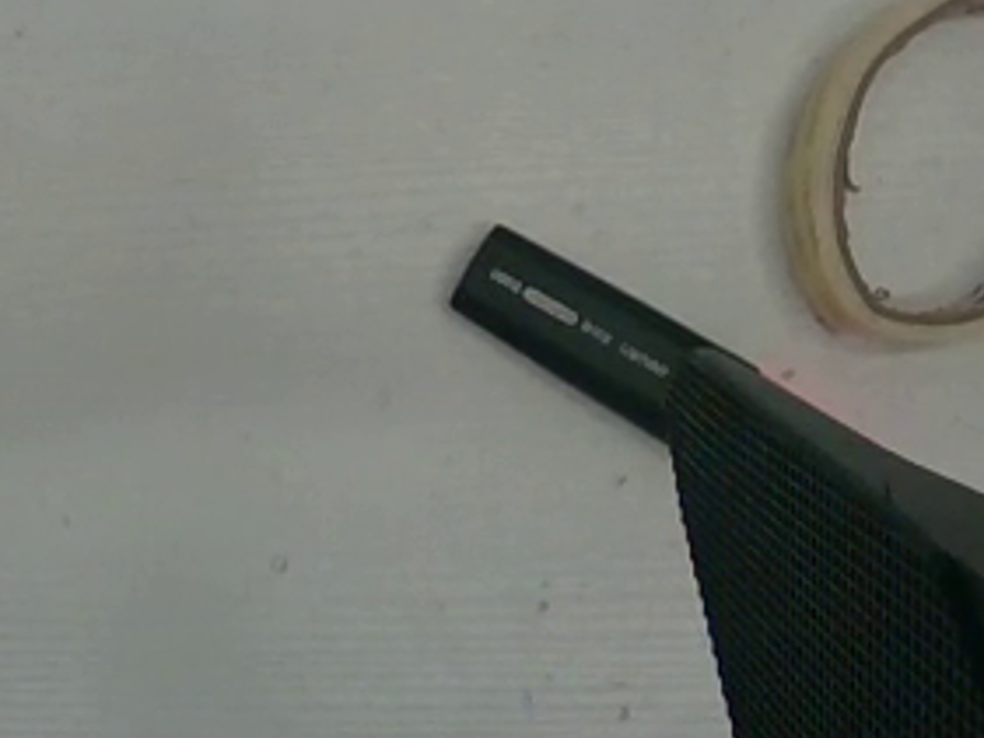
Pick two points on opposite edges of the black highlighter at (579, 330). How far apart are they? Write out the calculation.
True size ≈ 2.4 cm
Opposite edges: (554, 372), (606, 285)
Apparent size = sqrt((606 - 554)^2 + (372 - 285)^2) = 101 px
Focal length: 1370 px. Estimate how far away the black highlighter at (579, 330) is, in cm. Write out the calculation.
Distance = focal length * true size / apparent size = 1370 * 2.4 / 101 = 32.6 cm
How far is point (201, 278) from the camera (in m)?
0.336
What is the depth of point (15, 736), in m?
0.322
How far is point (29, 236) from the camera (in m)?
0.335
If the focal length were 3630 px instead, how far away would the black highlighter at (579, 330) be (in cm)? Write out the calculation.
Distance = focal length * true size / apparent size = 3630 * 2.4 / 101 = 86.3 cm
